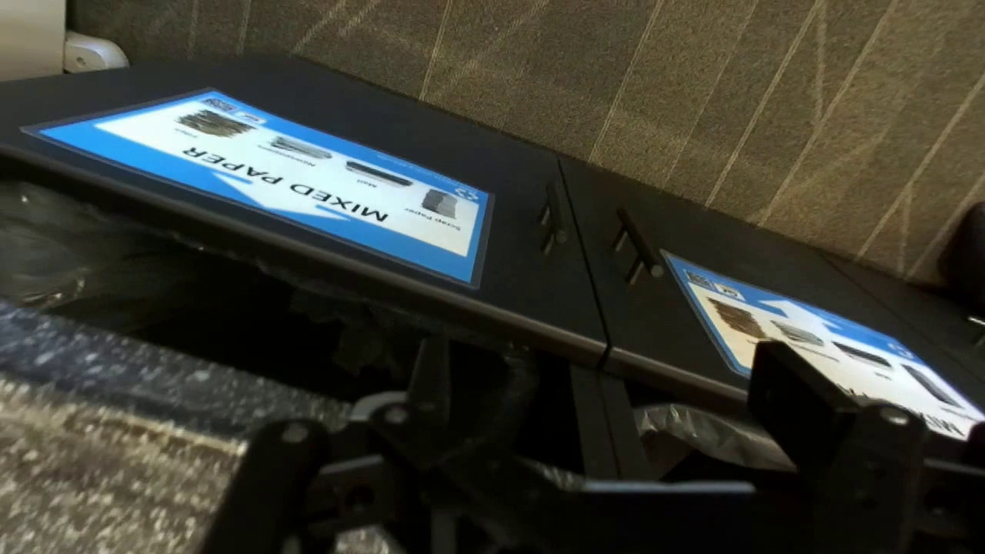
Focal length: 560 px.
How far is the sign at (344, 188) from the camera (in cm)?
40.8
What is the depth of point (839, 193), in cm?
92.0
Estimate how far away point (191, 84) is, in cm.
53.1
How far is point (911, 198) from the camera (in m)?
0.92
